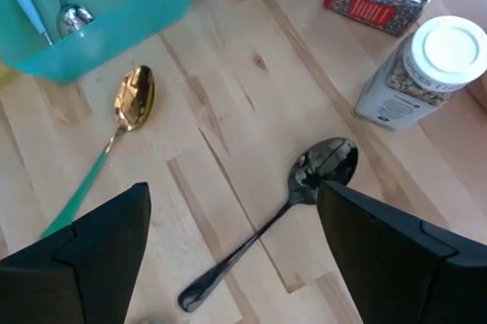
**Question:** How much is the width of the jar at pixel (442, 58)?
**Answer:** I'd estimate 4.9cm.

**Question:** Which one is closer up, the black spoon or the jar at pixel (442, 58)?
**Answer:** It's the jar.

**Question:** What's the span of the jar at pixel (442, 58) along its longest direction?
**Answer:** Roughly 10.3cm.

